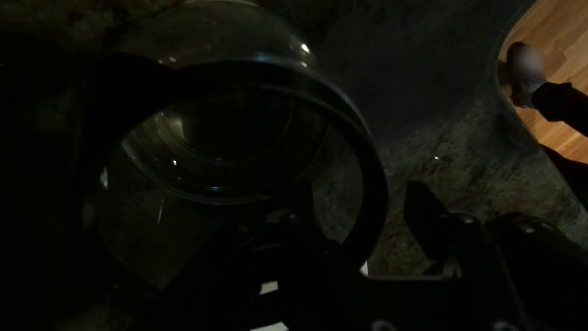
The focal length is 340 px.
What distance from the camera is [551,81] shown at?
1.52 meters

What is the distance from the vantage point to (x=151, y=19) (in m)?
0.24

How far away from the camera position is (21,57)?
234mm

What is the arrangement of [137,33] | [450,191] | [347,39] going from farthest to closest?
[450,191]
[347,39]
[137,33]

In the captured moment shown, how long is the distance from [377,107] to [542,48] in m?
1.55

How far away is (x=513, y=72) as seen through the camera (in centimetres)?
141.4

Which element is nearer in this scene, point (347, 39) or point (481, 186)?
point (347, 39)

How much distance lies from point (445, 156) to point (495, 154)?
63 mm

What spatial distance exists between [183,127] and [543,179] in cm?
41.6

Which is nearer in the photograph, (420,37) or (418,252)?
(420,37)

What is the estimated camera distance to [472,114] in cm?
33.5

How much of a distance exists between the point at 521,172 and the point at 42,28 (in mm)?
474

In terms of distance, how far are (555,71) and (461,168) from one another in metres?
1.55

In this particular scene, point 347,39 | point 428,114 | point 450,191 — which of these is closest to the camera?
point 347,39

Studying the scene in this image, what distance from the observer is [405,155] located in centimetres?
34.3

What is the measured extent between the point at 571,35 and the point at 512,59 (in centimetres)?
29.5

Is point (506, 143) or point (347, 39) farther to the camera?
point (506, 143)

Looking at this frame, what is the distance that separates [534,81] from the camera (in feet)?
4.54

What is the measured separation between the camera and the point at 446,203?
39.1 centimetres

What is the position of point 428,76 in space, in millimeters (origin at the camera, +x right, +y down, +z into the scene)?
(119, -81, 304)

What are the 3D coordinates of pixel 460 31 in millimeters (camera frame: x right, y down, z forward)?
(140, -115, 288)

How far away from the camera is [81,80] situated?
0.816ft

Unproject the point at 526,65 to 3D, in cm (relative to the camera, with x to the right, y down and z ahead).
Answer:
(93.5, -40.9, 136.9)
